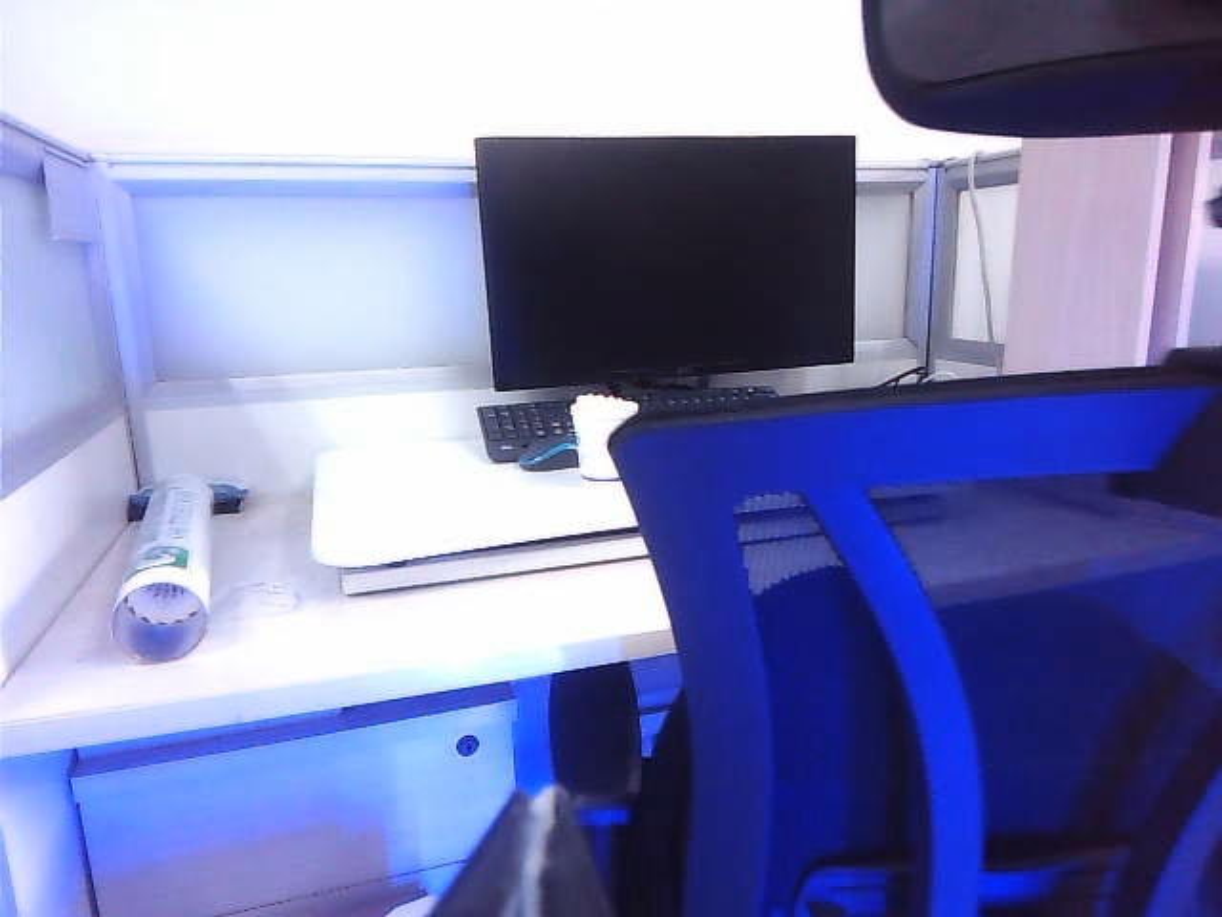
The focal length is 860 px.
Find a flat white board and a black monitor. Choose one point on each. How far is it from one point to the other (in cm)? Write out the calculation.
Flat white board: at (461, 505), depth ≈ 95.9 cm
Black monitor: at (667, 258), depth ≈ 115.2 cm
Difference across the image ≈ 39.7 cm
Depth difference = 115.2 - 95.9 = 19.3 cm
Total distance = √(difference across the image² + depth difference²) = √(39.7² + 19.3²) = 44.1 cm
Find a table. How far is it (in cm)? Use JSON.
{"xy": [384, 633], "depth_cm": 76.1}
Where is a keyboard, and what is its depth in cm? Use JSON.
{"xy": [526, 426], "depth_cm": 121.1}
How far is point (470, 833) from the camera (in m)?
0.944
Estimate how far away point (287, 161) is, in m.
1.158
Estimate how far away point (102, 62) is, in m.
1.096
